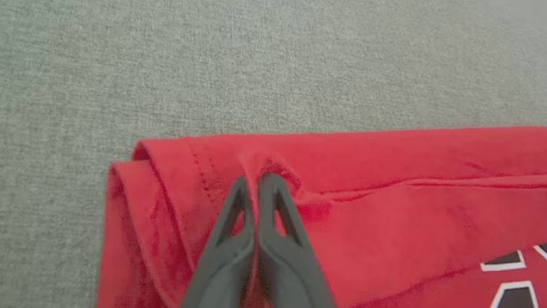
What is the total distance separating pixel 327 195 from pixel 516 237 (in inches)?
3.47

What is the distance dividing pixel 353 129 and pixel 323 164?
1.46 inches

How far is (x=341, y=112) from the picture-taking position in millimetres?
169

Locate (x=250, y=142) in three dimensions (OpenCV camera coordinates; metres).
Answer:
(-0.008, -0.004, 0.125)

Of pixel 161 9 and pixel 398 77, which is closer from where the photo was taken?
pixel 161 9

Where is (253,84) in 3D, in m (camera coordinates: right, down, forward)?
(-0.009, -0.028, 0.158)

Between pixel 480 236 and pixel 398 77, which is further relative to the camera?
pixel 398 77

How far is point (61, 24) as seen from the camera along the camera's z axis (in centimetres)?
13.8

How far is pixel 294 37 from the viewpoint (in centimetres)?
18.3

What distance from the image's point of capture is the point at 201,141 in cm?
12.1

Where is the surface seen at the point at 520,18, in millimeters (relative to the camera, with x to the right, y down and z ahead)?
(200, -110, 321)

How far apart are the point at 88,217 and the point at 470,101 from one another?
0.193 m

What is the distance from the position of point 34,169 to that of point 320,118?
0.346 feet

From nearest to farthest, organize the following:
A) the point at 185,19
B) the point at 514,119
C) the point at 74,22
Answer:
1. the point at 74,22
2. the point at 185,19
3. the point at 514,119

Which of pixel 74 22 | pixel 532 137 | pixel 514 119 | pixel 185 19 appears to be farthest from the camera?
pixel 514 119

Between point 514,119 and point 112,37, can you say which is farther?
point 514,119

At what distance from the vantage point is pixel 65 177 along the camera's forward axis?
113 mm

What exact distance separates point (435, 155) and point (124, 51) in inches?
5.11

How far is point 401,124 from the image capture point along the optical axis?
0.180m

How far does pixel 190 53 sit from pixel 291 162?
0.206 feet

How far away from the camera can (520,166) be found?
0.601 ft

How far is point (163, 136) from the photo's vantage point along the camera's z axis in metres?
0.131

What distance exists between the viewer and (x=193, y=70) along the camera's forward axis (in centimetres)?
15.0
